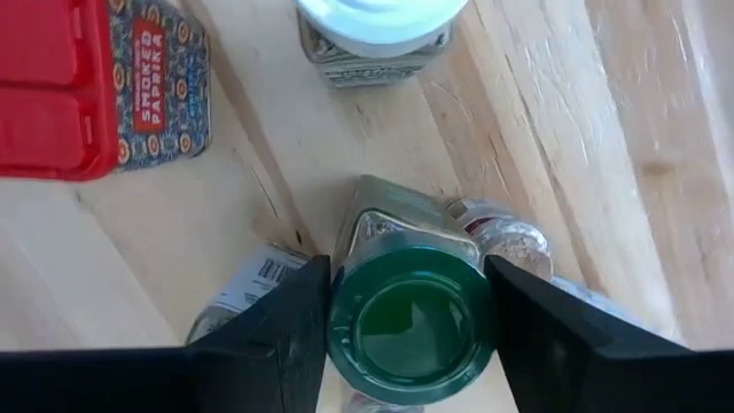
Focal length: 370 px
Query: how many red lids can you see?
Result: there's one red lid.
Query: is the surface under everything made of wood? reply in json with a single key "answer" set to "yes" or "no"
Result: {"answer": "yes"}
Query: How far would I have to move to get from pixel (x=684, y=191) to the green-lidded jar at (x=412, y=319) in a straight line?
Result: 20.1cm
Query: how far between pixel (x=398, y=180) and pixel (x=45, y=96)
Result: 14.1cm
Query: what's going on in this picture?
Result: a black gripper is around a green-lidded jar on a wooden surface, with a smoked paprika tin and some other spice containers nearby.
Query: Pixel (x=398, y=180) is how far from the camera?
Result: 19.5cm
Query: Is the green-lidded jar at (x=412, y=319) more in the foreground than pixel (x=684, y=191)? (yes/no)
Result: Yes
